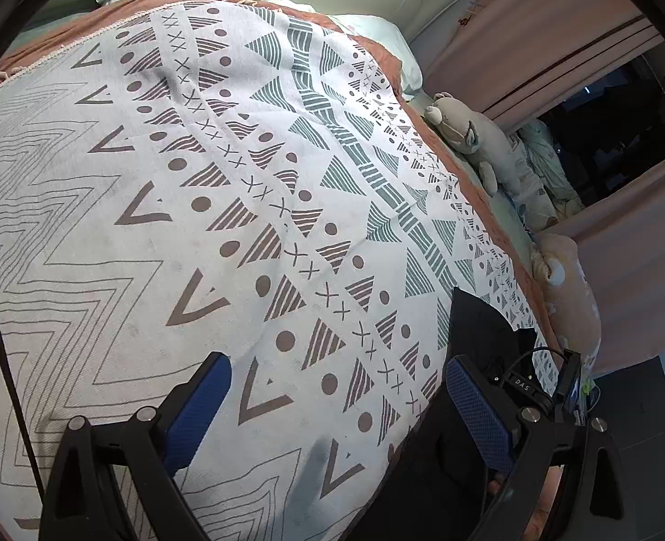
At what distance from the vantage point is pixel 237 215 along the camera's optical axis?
8.58 inches

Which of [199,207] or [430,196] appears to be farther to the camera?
[430,196]

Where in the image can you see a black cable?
(2, 334)

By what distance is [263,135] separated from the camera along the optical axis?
27.9 centimetres

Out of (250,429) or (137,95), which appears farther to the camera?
(137,95)

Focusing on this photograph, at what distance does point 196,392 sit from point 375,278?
0.757 feet

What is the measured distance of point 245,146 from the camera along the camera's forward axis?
0.842ft

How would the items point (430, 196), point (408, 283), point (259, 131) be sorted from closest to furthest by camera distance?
point (259, 131), point (408, 283), point (430, 196)

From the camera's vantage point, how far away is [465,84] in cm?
105.9

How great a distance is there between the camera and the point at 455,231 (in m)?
0.468

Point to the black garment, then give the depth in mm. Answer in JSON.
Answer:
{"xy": [474, 334], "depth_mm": 359}

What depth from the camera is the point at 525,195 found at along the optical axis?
3.802 ft

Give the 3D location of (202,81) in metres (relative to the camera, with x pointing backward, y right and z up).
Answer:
(-0.242, -0.150, 0.218)

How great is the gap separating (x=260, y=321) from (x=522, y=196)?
1.479 metres

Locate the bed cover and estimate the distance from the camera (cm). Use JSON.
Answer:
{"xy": [201, 197], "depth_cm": 20.1}

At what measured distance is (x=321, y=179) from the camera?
31.3cm

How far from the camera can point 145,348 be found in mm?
130

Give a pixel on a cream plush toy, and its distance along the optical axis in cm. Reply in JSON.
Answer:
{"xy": [565, 266], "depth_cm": 77.4}

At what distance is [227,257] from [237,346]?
0.225 ft

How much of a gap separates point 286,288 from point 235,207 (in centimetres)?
8.1

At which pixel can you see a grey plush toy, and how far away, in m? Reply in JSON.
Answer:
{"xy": [469, 129], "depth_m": 0.767}

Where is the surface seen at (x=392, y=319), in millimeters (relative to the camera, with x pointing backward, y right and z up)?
(-282, 62, -51)
